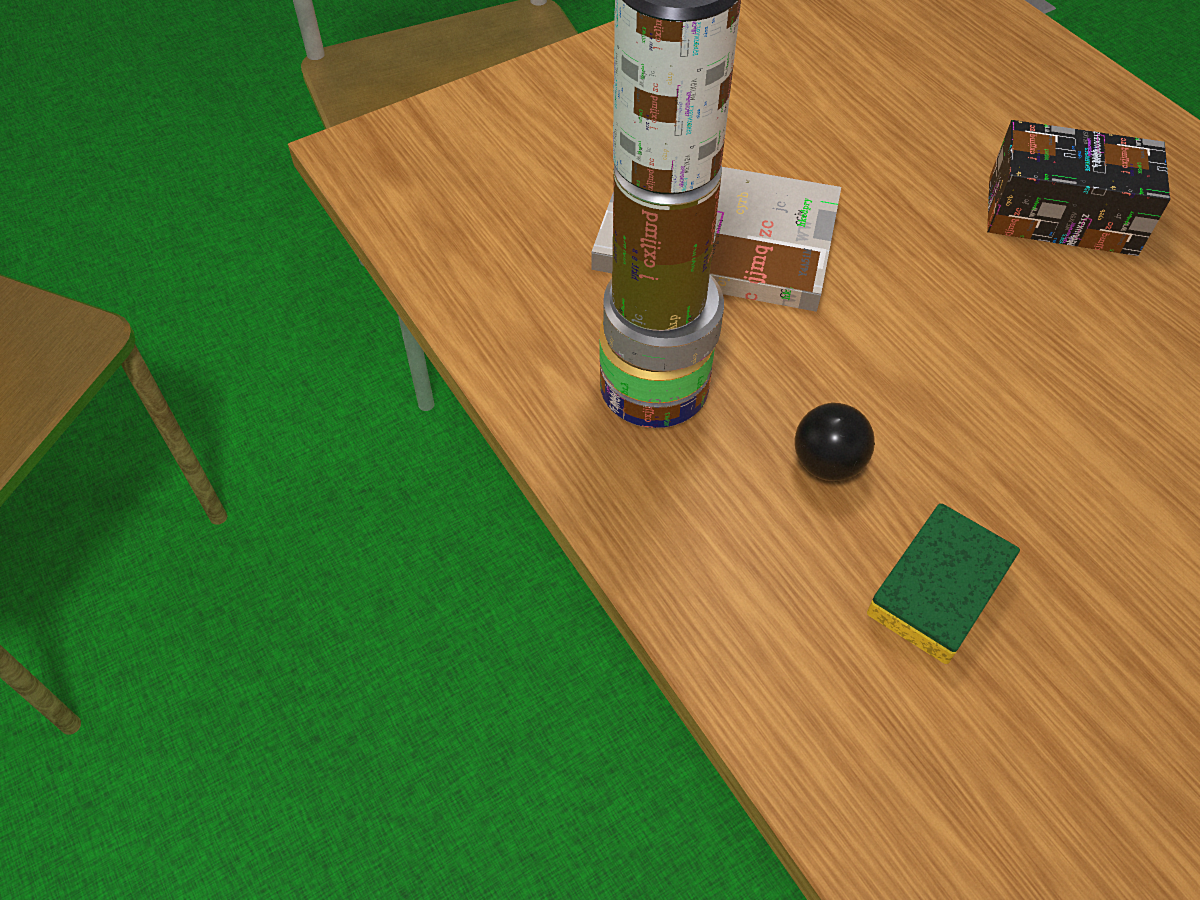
**Question:** Need the closer of the point at (667, 73) and the ball located at (834, 441) to the camera.
**Answer:** point at (667, 73)

**Question:** Need the closer of the point at (111, 28) and the point at (864, 454) to the camera.
**Answer:** point at (864, 454)

**Question:** Need the closer of the sponge located at (942, 582) and the box located at (1078, 187) to the camera.
**Answer:** sponge

**Question:** Need the closer of the point at (835, 412) and the point at (551, 747) to the camera.
**Answer:** point at (835, 412)

